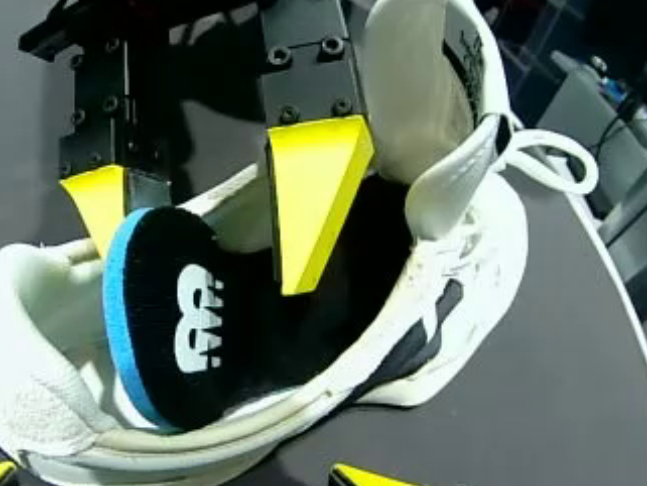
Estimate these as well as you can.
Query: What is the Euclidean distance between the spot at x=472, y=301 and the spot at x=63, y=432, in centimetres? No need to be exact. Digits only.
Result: 18
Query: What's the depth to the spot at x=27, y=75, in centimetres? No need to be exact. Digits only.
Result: 28
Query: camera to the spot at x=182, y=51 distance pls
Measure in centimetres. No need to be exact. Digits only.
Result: 34
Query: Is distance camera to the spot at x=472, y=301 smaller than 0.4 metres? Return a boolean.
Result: true
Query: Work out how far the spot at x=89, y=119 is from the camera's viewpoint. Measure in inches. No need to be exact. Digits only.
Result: 5
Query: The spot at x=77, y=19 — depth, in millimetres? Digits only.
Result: 114
